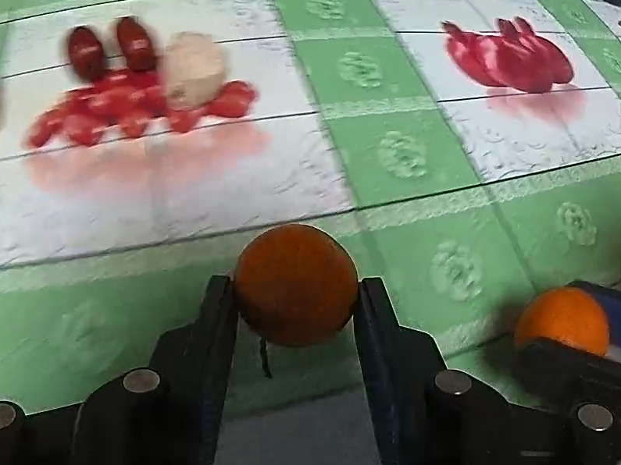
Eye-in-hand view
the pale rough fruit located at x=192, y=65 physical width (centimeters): 2.6
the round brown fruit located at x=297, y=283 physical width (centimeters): 3.0
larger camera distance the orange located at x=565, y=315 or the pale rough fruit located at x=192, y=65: pale rough fruit
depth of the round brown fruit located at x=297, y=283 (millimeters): 107
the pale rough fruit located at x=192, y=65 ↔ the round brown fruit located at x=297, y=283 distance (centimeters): 10.4
